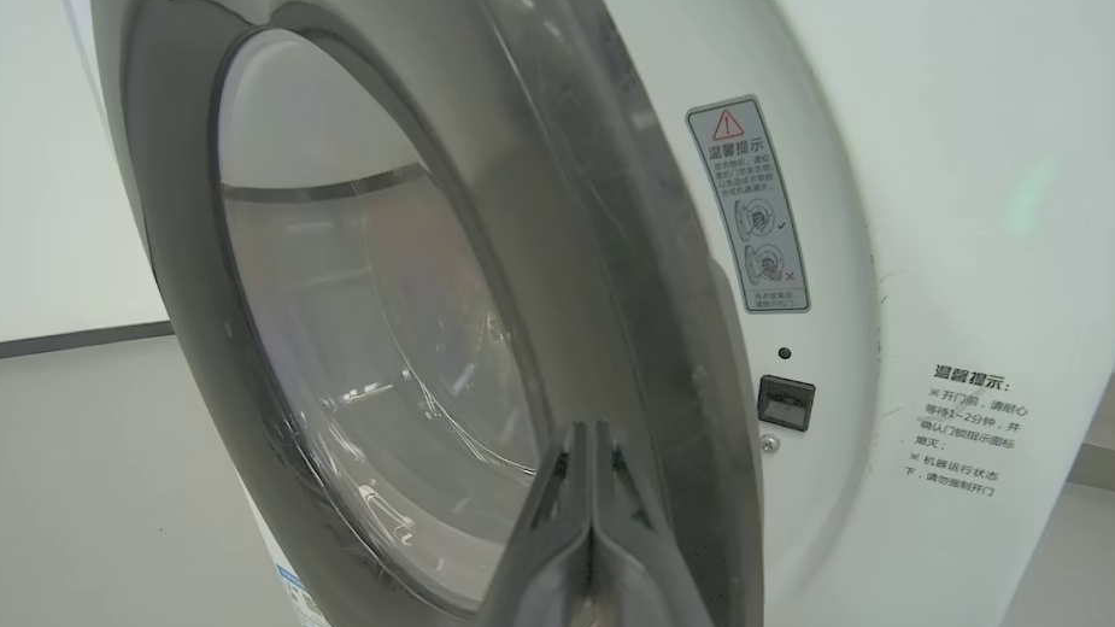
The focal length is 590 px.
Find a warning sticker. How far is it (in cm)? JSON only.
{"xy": [729, 130], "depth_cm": 21.6}
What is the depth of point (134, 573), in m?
0.787
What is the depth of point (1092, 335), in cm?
16.4
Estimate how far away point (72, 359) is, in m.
1.411
